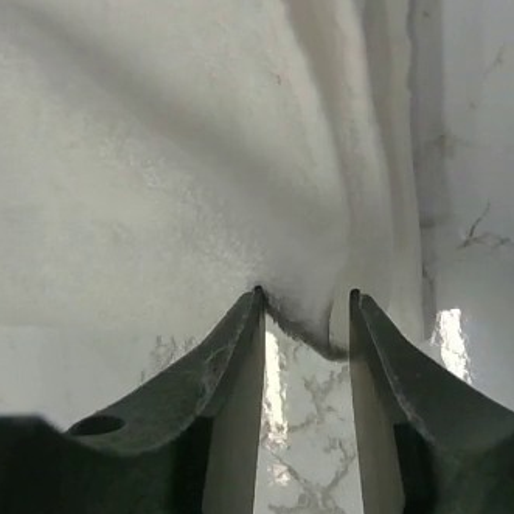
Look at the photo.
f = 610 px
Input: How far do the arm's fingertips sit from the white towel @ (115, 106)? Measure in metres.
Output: approx 0.123 metres
